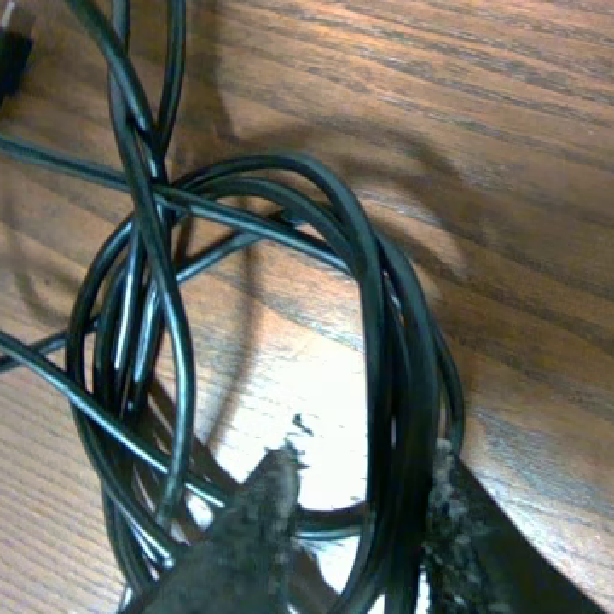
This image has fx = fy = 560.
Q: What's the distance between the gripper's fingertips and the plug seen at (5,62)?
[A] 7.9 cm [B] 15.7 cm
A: [B] 15.7 cm
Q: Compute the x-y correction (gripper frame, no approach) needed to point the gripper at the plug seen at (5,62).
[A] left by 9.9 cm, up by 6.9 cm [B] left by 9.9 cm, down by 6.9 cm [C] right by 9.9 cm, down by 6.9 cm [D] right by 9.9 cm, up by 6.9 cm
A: [A] left by 9.9 cm, up by 6.9 cm
